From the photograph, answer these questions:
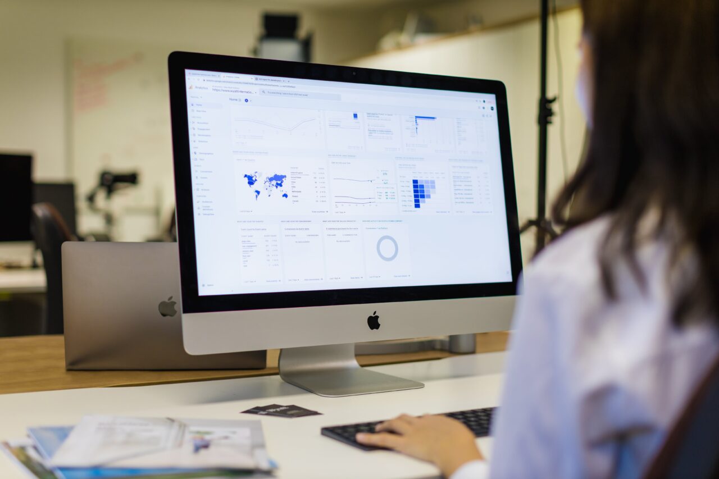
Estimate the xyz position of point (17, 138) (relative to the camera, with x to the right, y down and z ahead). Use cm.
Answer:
(-222, -66, 470)

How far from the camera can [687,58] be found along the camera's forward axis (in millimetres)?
471

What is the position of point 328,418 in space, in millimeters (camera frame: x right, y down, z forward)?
(-37, 216, 872)

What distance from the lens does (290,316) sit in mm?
957

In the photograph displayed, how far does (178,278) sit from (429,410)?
1.51 ft

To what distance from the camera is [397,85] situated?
108 centimetres

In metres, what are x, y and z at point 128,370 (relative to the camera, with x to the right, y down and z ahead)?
(-0.37, 0.21, 1.15)

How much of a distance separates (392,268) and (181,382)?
14.3 inches

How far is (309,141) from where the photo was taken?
1007 mm

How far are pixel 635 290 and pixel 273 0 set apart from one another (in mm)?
5243

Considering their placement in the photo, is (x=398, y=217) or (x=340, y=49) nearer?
(x=398, y=217)

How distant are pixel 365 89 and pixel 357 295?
0.30m

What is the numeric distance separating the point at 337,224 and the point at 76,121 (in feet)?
14.1

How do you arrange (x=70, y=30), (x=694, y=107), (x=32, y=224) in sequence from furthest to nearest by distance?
(x=70, y=30), (x=32, y=224), (x=694, y=107)

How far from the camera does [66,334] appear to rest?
1135 mm

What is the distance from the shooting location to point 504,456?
1.60ft

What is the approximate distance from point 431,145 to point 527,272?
57 centimetres

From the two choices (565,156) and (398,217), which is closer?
(398,217)

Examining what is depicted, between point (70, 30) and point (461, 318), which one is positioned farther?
point (70, 30)

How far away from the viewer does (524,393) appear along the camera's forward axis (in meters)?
0.48

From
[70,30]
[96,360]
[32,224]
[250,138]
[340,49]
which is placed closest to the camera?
[250,138]

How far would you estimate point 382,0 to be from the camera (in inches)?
215

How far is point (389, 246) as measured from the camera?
1.04m
